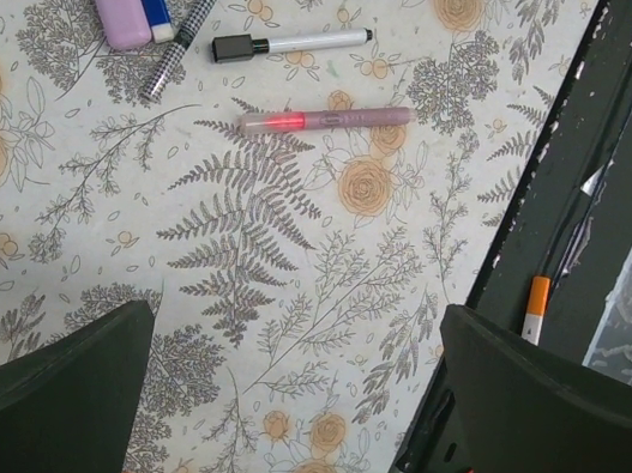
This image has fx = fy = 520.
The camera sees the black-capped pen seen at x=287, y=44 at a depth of 32 cm.
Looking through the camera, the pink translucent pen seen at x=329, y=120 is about 33 cm away.
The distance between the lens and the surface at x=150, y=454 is 32 cm.
